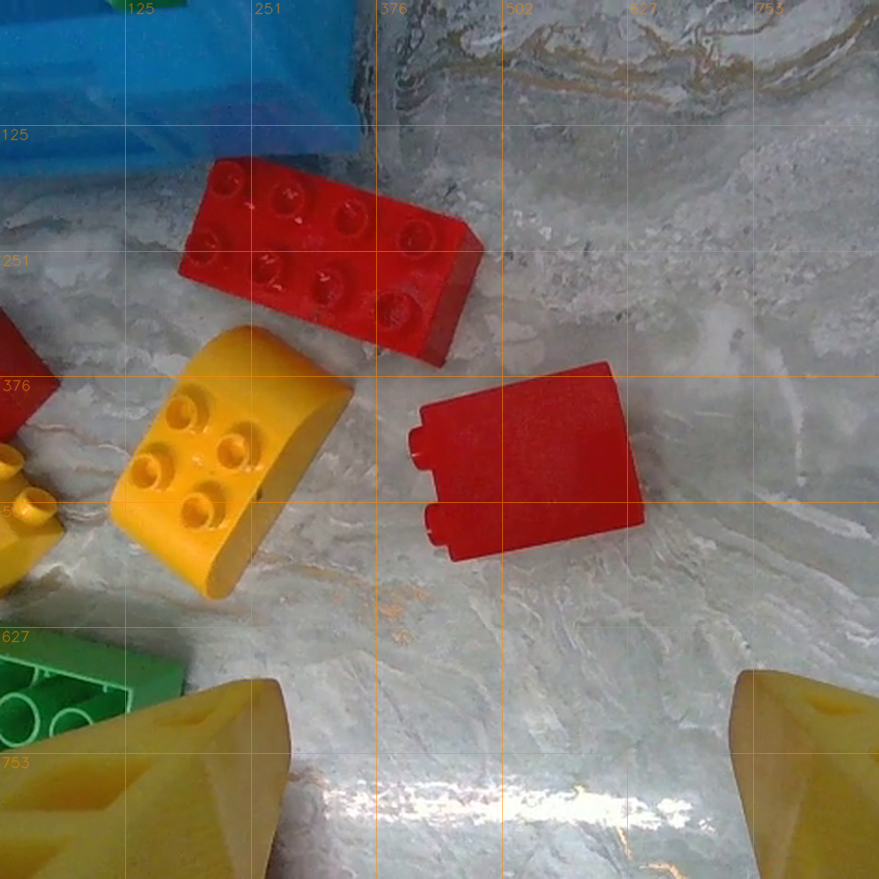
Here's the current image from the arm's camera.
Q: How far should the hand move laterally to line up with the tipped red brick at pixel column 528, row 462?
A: right: 0.4 cm
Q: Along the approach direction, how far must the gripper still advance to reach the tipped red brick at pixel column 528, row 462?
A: 5.3 cm
